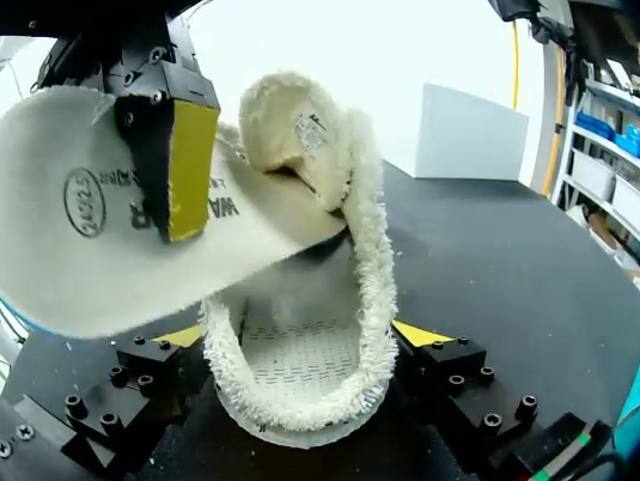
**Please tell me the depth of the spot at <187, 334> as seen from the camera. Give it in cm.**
Roughly 8.9 cm.

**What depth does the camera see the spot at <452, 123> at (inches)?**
12.1 in.

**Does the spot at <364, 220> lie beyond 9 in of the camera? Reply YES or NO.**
NO

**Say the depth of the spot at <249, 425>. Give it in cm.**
Close to 7.3 cm.

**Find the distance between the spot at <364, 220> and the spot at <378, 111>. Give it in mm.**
approx 398 mm

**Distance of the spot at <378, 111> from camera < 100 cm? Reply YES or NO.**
YES

